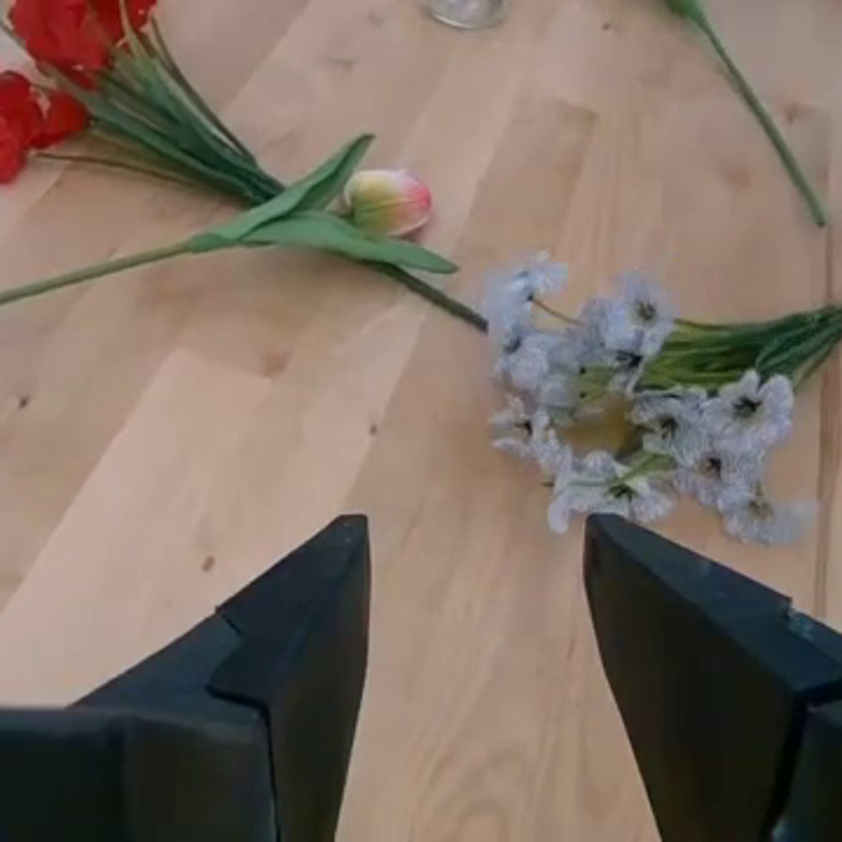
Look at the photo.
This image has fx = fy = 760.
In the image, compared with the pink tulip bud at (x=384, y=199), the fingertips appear lower.
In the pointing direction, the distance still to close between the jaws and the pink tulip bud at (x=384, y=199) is 10.4 in.
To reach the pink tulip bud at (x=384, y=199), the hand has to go left.
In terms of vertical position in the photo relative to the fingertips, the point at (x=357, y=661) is further down.
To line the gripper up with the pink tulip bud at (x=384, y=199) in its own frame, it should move 0.8 in to the left and 1.4 in up.
